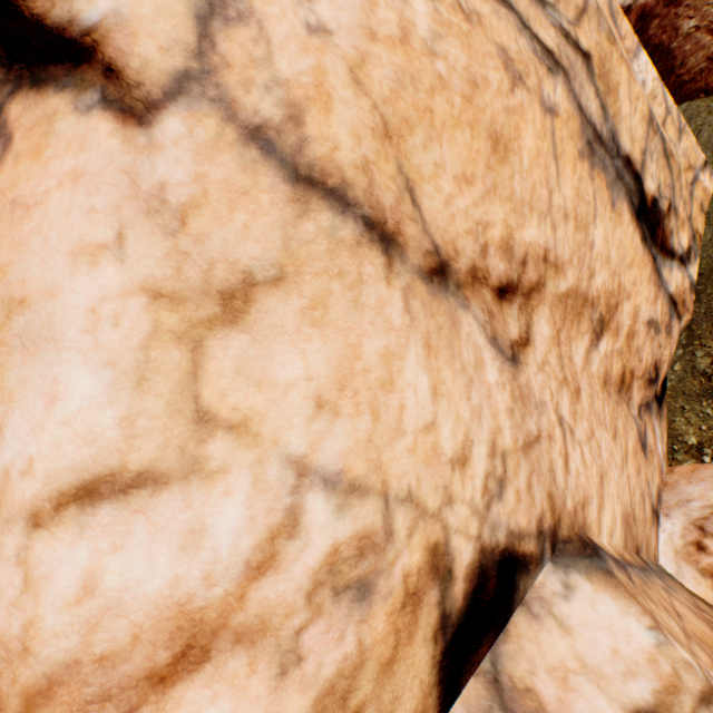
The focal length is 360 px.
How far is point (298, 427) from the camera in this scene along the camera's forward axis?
2027 mm

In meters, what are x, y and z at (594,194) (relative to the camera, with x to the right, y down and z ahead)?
(3.45, -2.35, 5.16)

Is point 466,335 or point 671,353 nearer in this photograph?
point 466,335

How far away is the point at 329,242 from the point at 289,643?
2.26m

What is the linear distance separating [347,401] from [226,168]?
1.56m

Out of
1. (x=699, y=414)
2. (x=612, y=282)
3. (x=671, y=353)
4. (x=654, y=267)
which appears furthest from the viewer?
(x=671, y=353)

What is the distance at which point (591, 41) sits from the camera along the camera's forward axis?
208 inches

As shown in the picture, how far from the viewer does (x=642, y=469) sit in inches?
238

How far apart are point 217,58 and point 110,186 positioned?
1097 mm

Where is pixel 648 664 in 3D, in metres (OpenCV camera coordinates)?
(2.51, 2.65, 3.06)

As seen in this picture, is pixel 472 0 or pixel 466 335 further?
pixel 472 0

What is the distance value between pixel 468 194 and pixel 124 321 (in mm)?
3014

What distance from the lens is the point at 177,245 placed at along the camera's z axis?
1.95m

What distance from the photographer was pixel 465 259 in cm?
325

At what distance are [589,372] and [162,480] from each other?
5.32 meters

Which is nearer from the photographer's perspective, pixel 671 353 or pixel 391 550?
pixel 391 550

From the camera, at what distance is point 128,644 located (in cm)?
161

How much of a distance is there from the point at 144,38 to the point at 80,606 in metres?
2.98

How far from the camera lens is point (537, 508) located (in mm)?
3213

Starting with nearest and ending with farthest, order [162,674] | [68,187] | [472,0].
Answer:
[162,674] → [68,187] → [472,0]

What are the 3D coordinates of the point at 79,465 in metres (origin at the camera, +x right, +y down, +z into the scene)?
(-1.28, 0.50, 1.65)

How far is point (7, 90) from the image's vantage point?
7.11 feet

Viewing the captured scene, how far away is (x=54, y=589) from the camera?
1.55 metres
